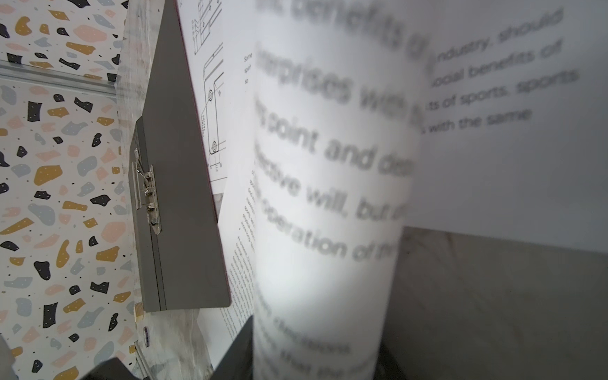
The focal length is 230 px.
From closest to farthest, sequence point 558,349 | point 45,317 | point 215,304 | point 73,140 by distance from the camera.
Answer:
point 558,349 → point 215,304 → point 45,317 → point 73,140

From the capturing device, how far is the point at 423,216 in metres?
0.073

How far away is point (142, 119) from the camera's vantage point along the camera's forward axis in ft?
1.338

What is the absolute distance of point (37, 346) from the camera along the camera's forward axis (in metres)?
0.580

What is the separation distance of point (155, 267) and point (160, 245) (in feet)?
0.174

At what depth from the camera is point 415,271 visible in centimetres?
7.6

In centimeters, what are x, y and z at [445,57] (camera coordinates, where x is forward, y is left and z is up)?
(6.6, -4.0, 3.6)

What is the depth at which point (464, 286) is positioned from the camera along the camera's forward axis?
6.6cm

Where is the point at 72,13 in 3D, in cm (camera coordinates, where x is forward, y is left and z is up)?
(51.0, 49.5, 35.5)

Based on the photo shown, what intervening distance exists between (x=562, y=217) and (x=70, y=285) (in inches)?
36.45

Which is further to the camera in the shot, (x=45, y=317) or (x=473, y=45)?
(x=45, y=317)

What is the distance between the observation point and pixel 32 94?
25.23 inches

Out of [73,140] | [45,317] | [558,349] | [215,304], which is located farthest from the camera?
[73,140]

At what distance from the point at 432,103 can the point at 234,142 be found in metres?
0.128

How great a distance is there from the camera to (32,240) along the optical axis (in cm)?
60.2

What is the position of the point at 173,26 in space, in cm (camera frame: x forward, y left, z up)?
(24.9, 13.6, 16.1)

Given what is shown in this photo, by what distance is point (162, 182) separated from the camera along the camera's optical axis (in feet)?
1.072

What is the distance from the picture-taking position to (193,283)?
248mm

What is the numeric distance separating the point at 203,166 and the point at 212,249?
68 millimetres

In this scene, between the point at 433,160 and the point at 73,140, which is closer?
the point at 433,160

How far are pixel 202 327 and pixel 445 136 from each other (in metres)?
0.266

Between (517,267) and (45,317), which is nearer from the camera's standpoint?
(517,267)

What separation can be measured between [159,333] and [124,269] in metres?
0.413
